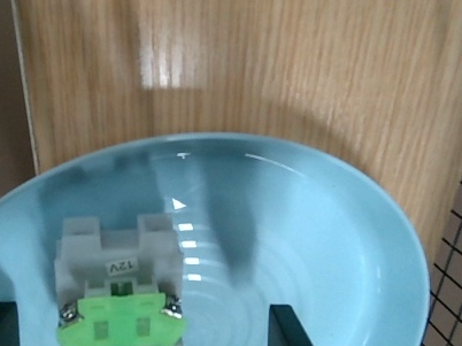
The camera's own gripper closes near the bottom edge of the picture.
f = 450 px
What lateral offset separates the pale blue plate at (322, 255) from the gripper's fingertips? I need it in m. 0.065 m to the right
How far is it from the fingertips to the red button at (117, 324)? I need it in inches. About 1.7 in
